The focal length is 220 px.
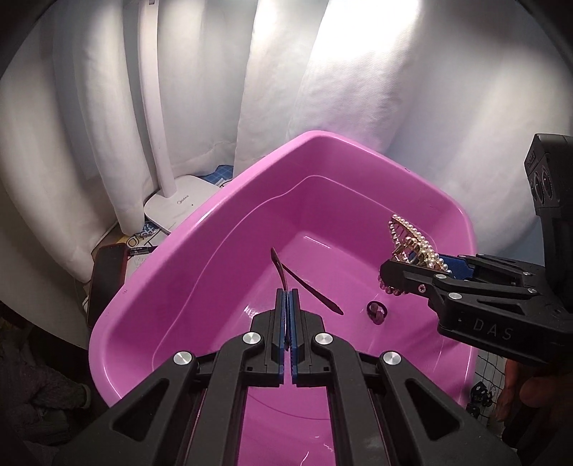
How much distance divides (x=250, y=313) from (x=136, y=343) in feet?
0.620

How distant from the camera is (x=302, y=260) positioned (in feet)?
1.183

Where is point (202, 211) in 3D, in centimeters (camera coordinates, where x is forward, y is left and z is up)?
(15.7, 6.4, 2.2)

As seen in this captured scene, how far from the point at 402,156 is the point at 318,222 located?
0.180m

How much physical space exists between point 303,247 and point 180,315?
0.812 ft

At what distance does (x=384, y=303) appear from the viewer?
330 mm

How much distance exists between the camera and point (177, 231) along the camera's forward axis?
0.143m

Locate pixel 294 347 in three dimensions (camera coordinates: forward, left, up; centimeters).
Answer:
(7.8, -0.3, -4.1)

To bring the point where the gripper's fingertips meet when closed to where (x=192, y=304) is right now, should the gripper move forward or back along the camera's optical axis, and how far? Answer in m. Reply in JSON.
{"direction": "forward", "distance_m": 0.050}

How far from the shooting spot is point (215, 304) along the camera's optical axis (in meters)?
0.224

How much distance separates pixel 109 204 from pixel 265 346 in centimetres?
42.4

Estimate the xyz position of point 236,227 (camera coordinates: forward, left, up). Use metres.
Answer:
(0.200, 0.047, 0.011)

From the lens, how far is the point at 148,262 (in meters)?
0.125

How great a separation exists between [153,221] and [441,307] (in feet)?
1.389

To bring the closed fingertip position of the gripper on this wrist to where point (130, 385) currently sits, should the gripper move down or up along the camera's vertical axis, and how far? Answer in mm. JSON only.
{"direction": "down", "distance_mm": 58}

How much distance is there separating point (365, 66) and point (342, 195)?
0.185 metres

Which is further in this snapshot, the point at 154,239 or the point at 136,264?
the point at 154,239

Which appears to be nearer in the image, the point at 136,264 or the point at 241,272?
the point at 241,272

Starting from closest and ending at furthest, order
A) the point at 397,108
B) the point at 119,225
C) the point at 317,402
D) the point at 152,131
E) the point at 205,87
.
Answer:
the point at 397,108, the point at 317,402, the point at 152,131, the point at 205,87, the point at 119,225

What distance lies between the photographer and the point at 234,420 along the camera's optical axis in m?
0.042

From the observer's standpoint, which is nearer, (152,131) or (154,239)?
(152,131)

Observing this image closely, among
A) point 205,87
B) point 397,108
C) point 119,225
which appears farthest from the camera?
point 119,225

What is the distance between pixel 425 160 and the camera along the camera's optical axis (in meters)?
0.270

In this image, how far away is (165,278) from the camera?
135 mm

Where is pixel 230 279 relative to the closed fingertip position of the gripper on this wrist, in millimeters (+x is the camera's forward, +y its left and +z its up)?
(103, 63, -8)

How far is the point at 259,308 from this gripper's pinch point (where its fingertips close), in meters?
0.187

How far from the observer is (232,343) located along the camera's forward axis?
7.3 cm
